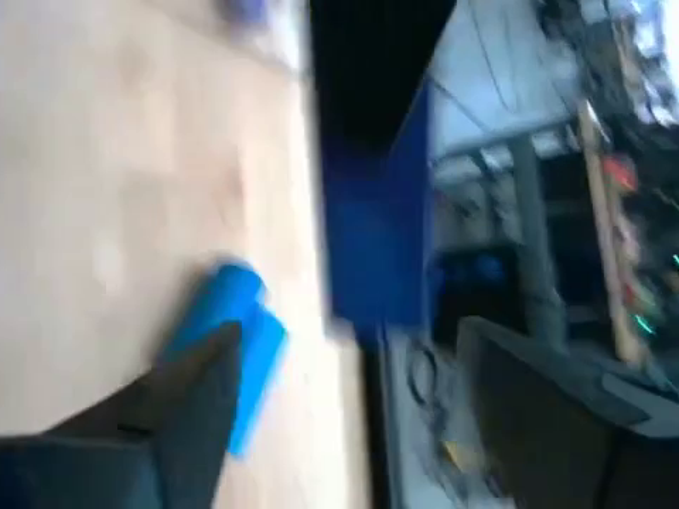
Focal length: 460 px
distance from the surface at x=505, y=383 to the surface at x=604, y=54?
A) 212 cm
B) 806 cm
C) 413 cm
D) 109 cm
C
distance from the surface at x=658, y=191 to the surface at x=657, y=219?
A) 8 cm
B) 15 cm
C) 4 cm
B
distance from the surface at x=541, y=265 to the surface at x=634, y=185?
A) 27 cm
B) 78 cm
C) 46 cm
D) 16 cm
B
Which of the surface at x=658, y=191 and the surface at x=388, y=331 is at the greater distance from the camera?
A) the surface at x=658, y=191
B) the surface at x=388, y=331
A
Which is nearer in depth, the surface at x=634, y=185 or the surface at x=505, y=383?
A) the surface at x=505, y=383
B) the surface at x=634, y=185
A
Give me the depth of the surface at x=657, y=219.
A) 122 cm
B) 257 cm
B
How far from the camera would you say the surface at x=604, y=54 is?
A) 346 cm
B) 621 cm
A
